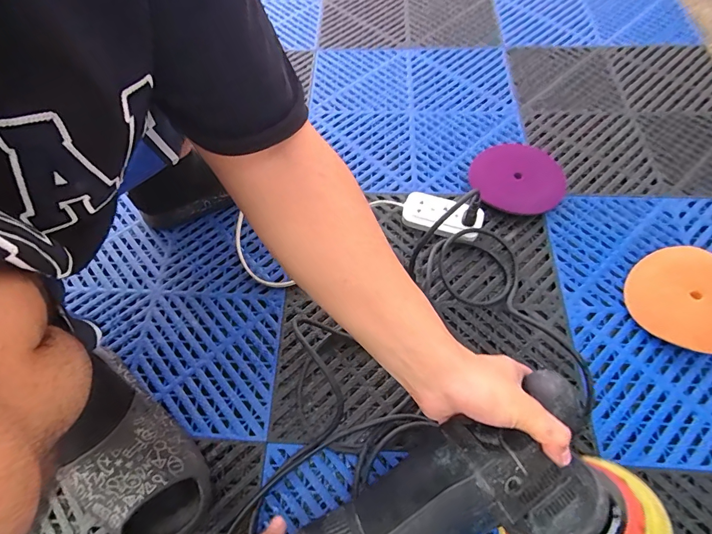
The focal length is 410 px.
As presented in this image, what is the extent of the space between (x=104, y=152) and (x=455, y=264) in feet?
1.67

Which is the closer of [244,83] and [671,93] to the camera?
[244,83]

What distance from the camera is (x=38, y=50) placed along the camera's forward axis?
16.9 centimetres

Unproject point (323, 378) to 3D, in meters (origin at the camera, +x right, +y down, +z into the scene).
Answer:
(-0.046, 0.148, 0.540)

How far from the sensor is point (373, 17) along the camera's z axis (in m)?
0.97

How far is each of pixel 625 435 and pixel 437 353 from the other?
0.35m

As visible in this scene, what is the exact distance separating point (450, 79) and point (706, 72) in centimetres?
46.7

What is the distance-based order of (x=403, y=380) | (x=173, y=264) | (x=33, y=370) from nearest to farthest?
(x=33, y=370) < (x=403, y=380) < (x=173, y=264)

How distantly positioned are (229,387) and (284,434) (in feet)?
0.32

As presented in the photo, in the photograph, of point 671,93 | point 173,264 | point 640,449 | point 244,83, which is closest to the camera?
point 244,83

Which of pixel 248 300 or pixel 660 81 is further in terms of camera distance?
pixel 660 81

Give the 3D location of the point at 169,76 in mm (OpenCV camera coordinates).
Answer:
(-111, -113, 232)

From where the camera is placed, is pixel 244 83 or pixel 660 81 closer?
pixel 244 83

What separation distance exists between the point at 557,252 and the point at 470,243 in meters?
0.13

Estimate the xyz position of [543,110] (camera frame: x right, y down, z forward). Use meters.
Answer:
(0.338, -0.286, 0.771)

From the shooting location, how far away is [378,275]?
331 millimetres

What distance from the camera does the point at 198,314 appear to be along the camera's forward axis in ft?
1.92

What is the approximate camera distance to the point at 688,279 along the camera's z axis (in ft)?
1.91

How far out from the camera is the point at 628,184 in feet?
2.31

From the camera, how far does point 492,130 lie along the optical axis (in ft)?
2.45

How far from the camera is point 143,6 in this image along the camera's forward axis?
0.20 m

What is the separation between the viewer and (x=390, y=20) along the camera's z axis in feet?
3.15

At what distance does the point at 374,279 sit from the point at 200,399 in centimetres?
34.0
